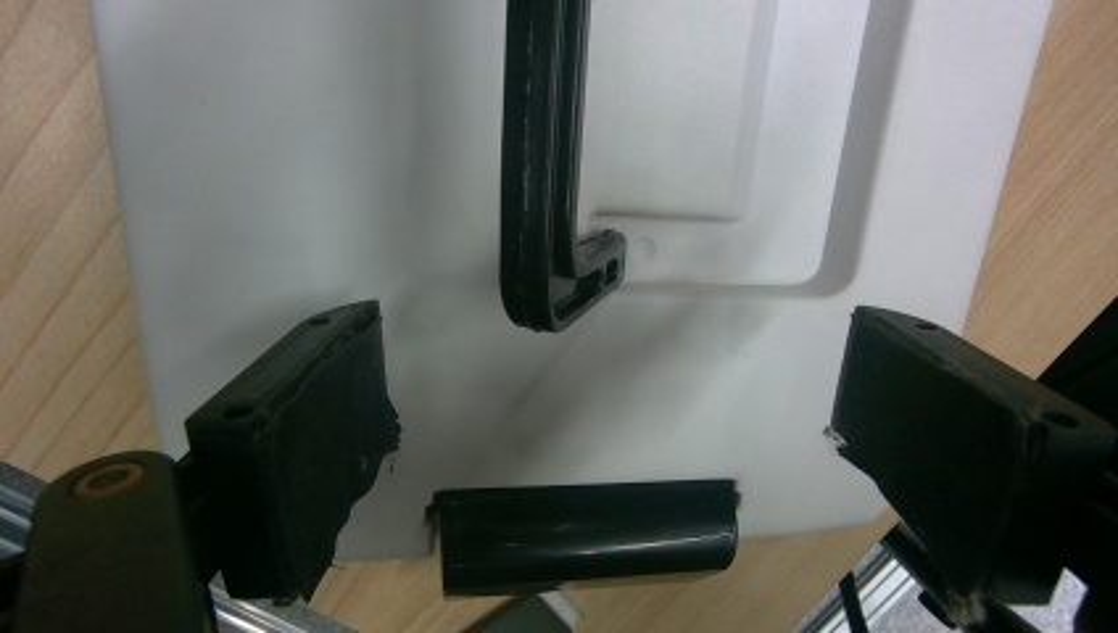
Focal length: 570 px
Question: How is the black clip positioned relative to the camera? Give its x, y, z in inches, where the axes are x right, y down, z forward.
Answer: (0.3, 2.0, 5.2)

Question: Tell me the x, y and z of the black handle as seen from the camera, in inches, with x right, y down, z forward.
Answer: (-0.1, -0.7, 2.7)

